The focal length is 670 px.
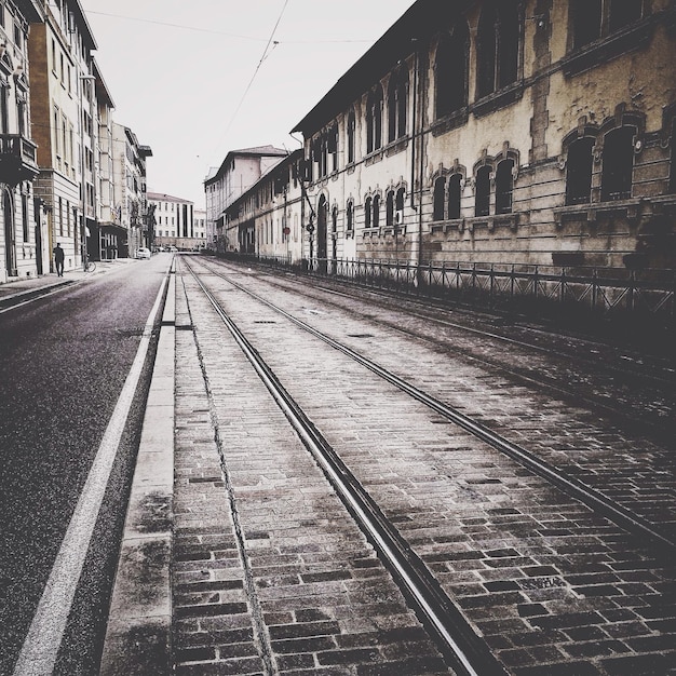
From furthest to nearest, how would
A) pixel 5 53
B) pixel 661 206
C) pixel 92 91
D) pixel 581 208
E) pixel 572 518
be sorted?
pixel 92 91 → pixel 5 53 → pixel 581 208 → pixel 661 206 → pixel 572 518

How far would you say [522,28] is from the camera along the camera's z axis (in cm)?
1839

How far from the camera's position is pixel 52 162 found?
1379 inches

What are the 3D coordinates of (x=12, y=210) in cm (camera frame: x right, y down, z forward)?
(-1349, -530, 2769)

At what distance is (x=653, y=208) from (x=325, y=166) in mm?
29761

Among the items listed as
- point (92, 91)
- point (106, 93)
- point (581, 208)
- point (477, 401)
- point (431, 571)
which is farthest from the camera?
point (106, 93)

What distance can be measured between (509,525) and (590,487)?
3.15 ft

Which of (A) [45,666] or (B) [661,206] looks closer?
(A) [45,666]

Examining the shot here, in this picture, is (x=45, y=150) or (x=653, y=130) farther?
(x=45, y=150)

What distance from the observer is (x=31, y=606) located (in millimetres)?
3004

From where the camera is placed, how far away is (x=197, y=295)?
22.1 meters

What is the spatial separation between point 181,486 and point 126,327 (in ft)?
30.6

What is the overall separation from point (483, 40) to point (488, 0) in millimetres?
1155

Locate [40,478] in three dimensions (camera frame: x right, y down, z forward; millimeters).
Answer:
(-2059, 975, 4625)

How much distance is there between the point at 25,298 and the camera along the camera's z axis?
2039 centimetres

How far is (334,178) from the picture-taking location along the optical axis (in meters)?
39.1

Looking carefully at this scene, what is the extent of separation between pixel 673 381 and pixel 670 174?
625 cm

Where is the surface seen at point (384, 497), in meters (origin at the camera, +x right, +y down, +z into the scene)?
(0.31, 1.05, 4.41)

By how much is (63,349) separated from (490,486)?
7901 mm

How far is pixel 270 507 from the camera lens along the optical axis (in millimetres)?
4215

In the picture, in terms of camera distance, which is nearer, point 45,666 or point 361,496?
point 45,666

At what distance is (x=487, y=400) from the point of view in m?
7.37

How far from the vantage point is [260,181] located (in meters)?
65.4
